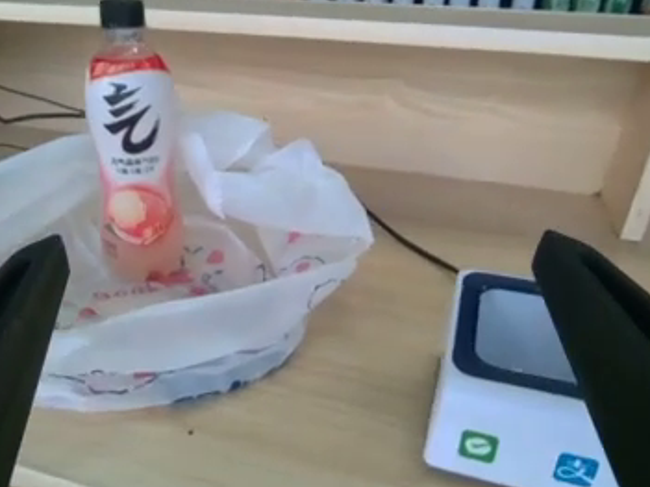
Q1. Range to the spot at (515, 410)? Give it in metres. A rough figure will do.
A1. around 0.31 m

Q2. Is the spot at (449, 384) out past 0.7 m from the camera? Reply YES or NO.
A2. NO

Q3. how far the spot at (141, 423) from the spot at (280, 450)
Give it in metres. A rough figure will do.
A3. around 0.09 m

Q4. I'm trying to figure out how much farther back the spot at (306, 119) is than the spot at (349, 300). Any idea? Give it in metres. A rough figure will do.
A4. around 0.25 m

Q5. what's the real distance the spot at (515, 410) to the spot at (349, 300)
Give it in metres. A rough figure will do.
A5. around 0.19 m

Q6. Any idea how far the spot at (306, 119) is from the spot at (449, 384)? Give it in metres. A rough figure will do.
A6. around 0.47 m

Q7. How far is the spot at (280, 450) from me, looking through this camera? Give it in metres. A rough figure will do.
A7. around 0.34 m

